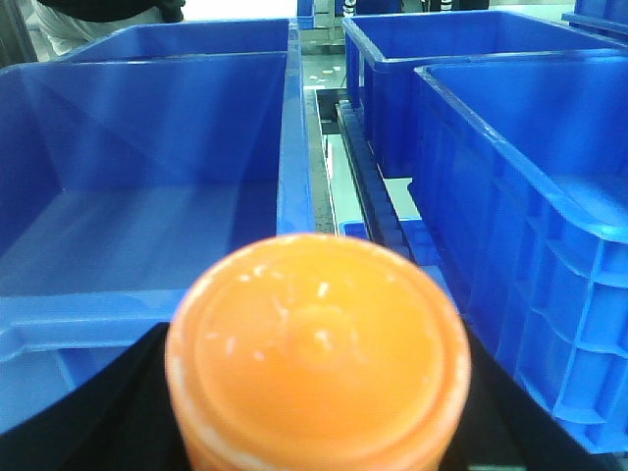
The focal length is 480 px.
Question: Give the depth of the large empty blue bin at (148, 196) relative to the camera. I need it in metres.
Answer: 0.625 metres

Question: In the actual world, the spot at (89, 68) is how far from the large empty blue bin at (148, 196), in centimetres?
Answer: 16.7 centimetres

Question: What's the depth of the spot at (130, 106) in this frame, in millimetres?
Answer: 596 millimetres

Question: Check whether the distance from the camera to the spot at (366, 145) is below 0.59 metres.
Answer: Nope

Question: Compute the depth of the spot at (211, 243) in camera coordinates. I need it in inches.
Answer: 20.8 inches

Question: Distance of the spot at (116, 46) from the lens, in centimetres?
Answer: 80.4 centimetres

